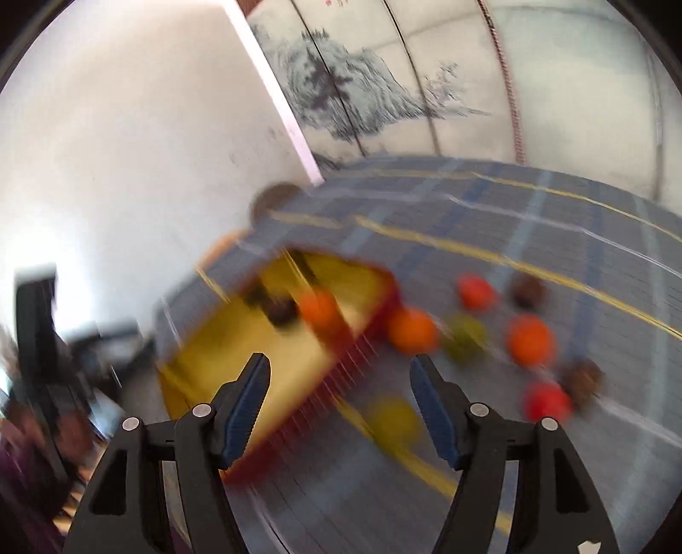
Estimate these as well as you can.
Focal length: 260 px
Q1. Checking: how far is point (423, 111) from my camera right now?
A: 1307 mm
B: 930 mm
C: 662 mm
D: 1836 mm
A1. B

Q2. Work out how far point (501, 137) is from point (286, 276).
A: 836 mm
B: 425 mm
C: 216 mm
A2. A

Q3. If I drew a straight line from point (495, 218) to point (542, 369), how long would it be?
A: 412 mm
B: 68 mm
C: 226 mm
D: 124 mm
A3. C

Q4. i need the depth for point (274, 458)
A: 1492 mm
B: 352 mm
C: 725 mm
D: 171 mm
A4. D

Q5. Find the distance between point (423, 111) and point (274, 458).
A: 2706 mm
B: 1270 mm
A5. B

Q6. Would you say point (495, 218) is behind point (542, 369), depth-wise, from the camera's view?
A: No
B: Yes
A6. B

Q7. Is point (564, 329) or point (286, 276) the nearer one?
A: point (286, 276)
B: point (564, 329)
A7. B

